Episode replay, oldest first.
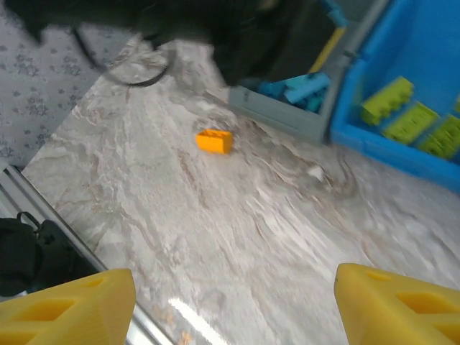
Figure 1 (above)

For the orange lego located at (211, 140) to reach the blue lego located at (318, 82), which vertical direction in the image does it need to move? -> up
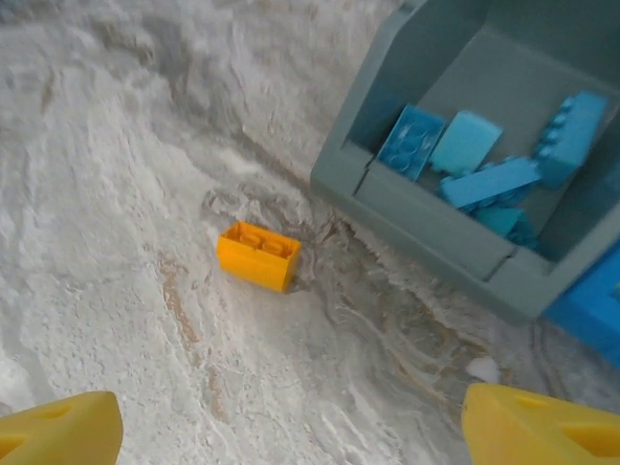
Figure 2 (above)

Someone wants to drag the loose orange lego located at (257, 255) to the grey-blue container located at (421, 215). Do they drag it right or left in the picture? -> right
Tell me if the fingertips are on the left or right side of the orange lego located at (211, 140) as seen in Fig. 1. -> right
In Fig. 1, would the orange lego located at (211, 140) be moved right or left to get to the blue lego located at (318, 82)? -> right
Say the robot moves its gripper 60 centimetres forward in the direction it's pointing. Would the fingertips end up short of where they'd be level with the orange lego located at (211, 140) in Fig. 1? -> no
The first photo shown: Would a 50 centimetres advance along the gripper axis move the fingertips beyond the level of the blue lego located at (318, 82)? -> yes
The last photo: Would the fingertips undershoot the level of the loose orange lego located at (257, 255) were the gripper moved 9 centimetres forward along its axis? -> yes
